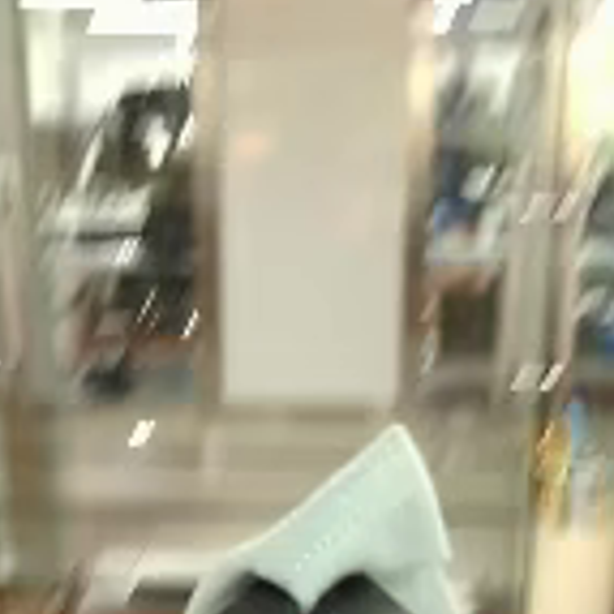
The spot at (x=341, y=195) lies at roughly 127.0 cm from the camera.
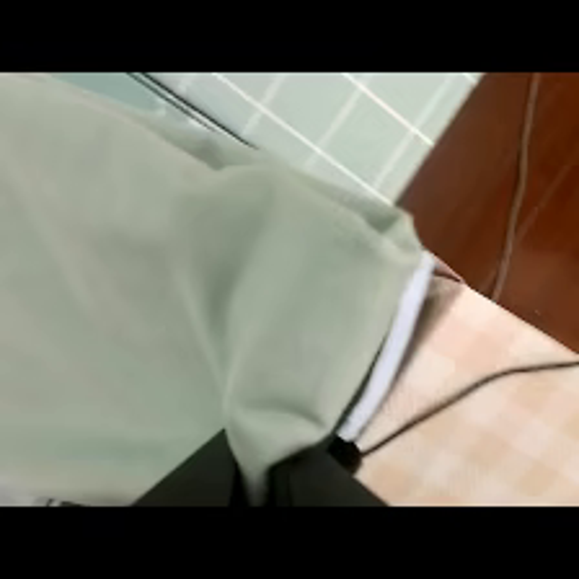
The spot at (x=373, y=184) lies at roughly 48.0 cm from the camera.
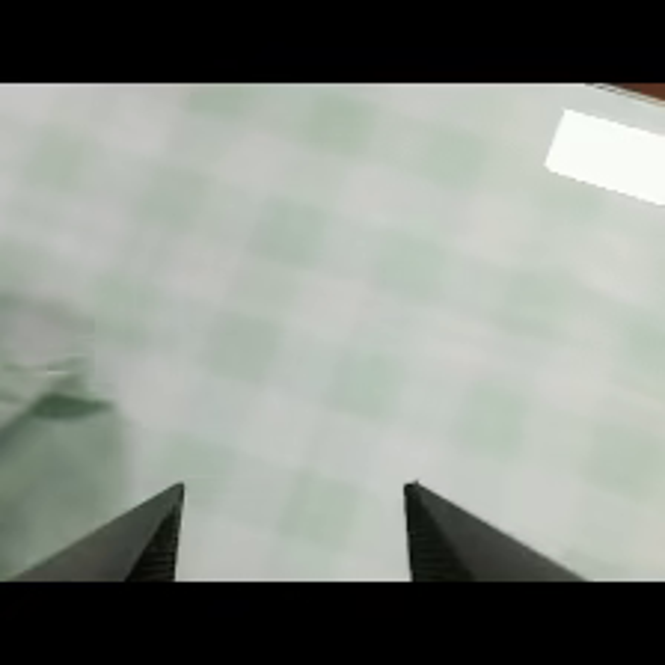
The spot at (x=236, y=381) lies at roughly 41.0 cm from the camera.
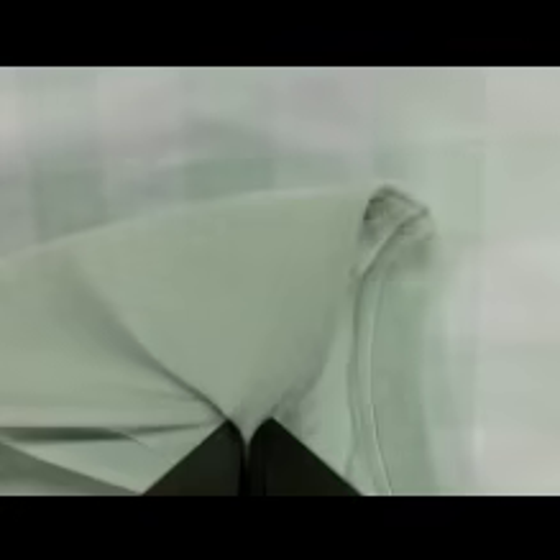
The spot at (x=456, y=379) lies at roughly 25.7 cm from the camera.
